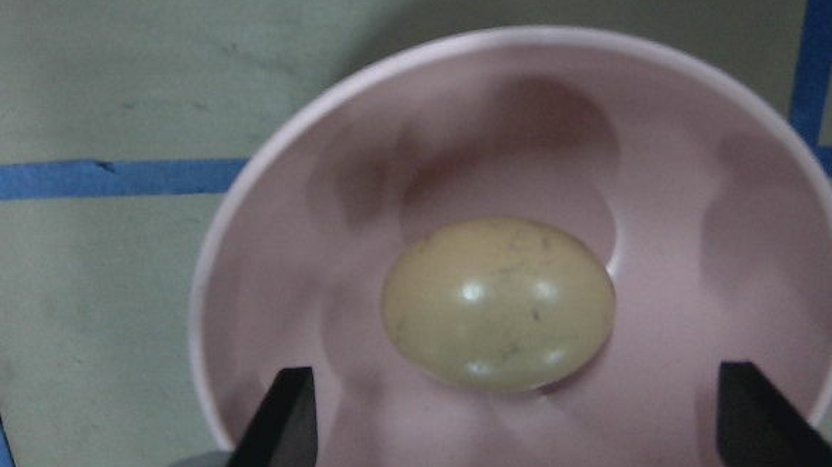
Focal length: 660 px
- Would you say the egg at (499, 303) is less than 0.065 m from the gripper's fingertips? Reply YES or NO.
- YES
